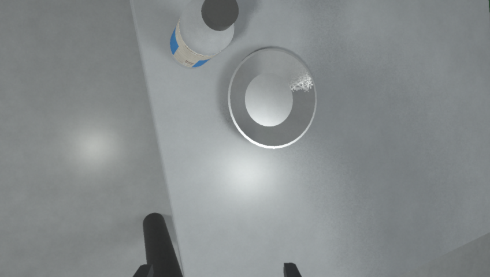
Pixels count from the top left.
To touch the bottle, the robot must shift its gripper 2.3 centimeters to the left, 10.3 centimeters up and 17.6 centimeters forward.
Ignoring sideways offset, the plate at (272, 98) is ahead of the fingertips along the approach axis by 31.4 centimeters.
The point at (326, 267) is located 41.6 centimeters from the end effector's fingertips.
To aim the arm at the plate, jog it 5.9 centimeters to the right and 1.1 centimeters up.
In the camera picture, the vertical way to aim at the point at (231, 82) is up.
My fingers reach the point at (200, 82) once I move 4.2 centimeters to the left, 3.9 centimeters up and 28.7 centimeters forward.
